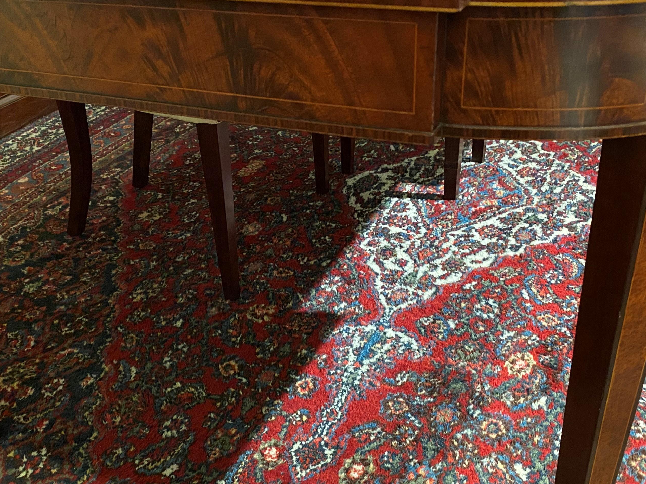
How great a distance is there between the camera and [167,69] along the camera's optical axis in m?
0.88

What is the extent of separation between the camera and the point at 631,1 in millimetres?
674

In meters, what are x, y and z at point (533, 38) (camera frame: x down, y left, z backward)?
(-0.19, -0.20, -0.70)

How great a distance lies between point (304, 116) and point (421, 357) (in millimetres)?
1000

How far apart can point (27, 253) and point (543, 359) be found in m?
1.51

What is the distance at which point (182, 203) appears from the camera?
7.88ft

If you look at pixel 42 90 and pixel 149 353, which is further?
pixel 149 353

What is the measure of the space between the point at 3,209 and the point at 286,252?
1.04 metres

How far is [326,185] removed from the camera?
241 centimetres

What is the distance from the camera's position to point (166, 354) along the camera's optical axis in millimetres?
1721

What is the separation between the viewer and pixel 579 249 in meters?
2.11

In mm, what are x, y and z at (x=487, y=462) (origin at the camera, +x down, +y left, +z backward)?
(440, -326, -1416)

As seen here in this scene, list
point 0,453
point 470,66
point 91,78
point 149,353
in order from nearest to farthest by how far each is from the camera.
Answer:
point 470,66 < point 91,78 < point 0,453 < point 149,353

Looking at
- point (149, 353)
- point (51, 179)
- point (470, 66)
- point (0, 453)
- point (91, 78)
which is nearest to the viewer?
point (470, 66)

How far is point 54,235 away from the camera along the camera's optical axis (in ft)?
7.35

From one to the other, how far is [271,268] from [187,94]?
1.19 meters

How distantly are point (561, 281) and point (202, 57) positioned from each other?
1.42m

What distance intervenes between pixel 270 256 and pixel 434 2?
1453 millimetres

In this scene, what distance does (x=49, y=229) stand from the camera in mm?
2276

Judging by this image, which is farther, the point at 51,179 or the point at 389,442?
the point at 51,179

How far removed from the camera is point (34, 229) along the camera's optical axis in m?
2.28

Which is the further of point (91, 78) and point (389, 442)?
point (389, 442)

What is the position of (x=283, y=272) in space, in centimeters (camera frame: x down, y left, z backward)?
(9, 11, -202)
